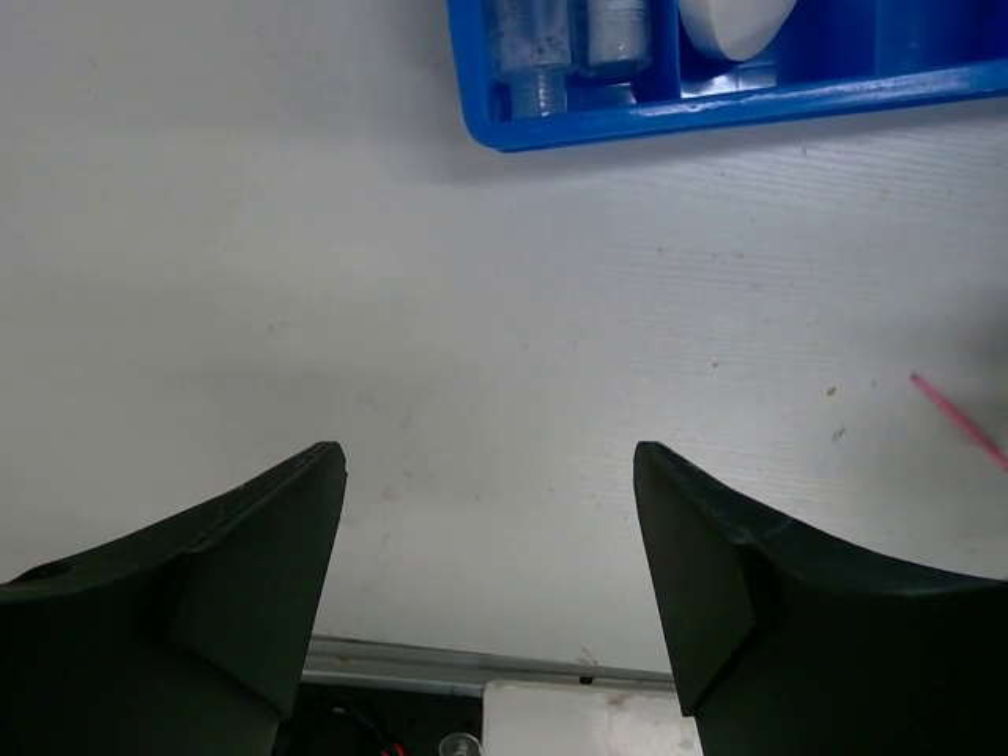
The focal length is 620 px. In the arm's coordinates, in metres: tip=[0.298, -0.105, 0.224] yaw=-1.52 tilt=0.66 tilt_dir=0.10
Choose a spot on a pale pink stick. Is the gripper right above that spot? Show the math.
Pale pink stick: pixel (950, 410)
Where the gripper would land: (513, 331)
Error right in the picture ≈ 0.256 m
Error up in the picture ≈ -0.048 m
Picture right, in the arm's axes = (cos(yaw), sin(yaw)) = (cos(-1.52), sin(-1.52)) = (0.051, -0.999)
Picture up, in the arm's axes = (-sin(yaw), cos(yaw)) = (0.999, 0.051)
Move = error right · picture right + error up · picture up = 0.256 · (0.051, -0.999) + (-0.048) · (0.999, 0.051) = (-0.035, -0.258) m
New position = tip + move = (0.298, -0.105) + (-0.035, -0.258) = (0.263, -0.363) m
Distance to move = √((-0.035)² + (-0.258)²) = 0.260 m
Lined up (within 0.02 m)? 0.260 ≥ 0.02, so no
